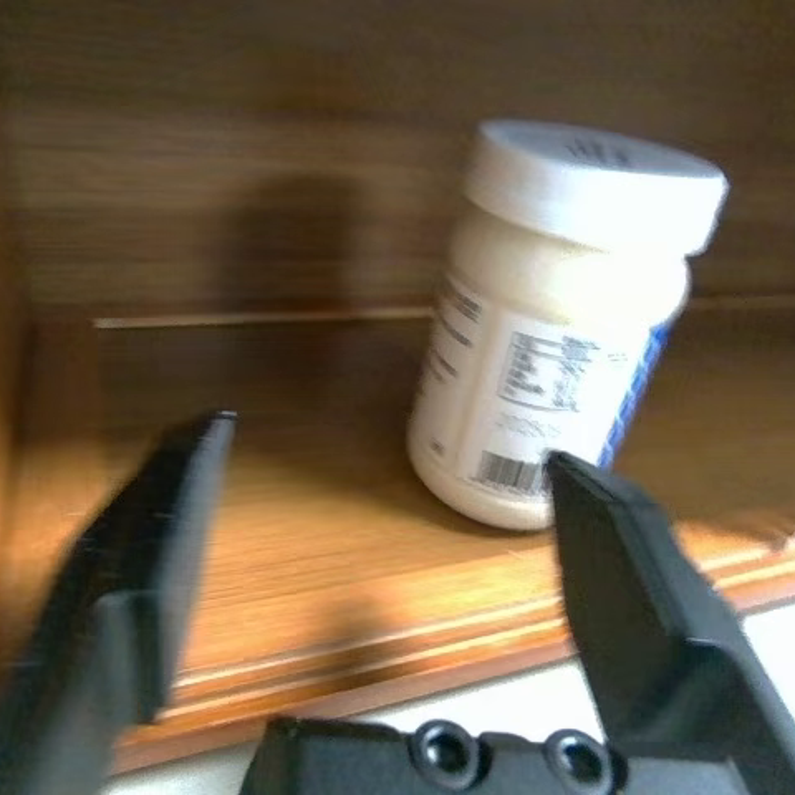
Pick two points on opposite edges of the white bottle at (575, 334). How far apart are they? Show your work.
Actual size ~ 5.2 cm
Opposite edges: (439, 297), (656, 357)
Size in the image = sqrt((656 - 439)**2 + (357 - 297)**2) = 225 px
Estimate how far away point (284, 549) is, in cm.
15.8
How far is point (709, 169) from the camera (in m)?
0.138
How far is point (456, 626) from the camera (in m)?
0.143
